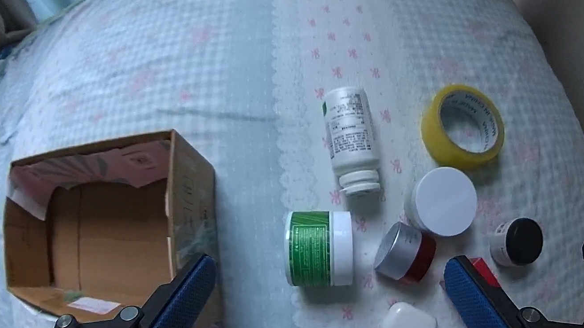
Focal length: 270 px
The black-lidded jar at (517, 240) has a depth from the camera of 222 millimeters.
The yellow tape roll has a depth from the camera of 291 millimeters.
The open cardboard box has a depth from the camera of 240 millimeters.
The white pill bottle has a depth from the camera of 239 millimeters.
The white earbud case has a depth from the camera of 224 millimeters.
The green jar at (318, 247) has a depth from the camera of 196 millimeters.
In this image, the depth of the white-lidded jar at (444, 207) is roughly 231 millimeters.
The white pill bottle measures 45 millimeters across.
